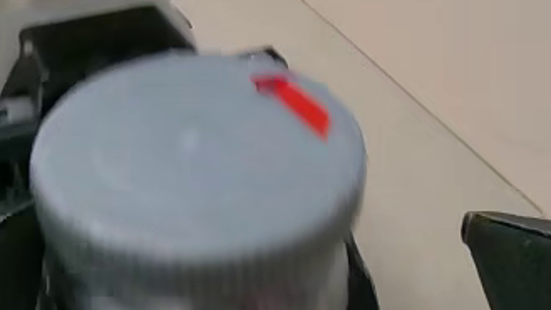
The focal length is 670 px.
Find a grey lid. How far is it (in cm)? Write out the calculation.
Position in the image: (178, 178)
Endpoints: (30, 171), (364, 171)
Apparent size = 364 - 30 = 334 px
Real size ~ 4.6 cm
Depth = focal length * real size / apparent size = 670 * 4.6 / 334 = 9.2 cm
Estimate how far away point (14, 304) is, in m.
0.081
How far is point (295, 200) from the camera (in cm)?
8.5
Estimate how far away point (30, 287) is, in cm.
8.7
